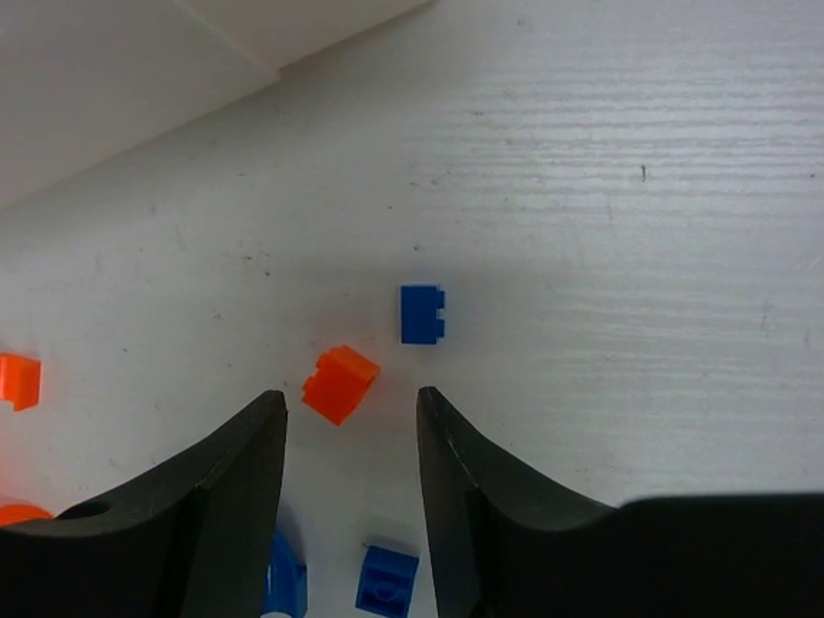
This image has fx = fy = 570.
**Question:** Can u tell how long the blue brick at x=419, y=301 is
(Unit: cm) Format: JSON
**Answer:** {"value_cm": 1.6}

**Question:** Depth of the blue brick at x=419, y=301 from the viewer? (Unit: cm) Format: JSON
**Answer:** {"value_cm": 15.4}

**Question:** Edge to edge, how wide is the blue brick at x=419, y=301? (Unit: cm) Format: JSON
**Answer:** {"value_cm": 1.1}

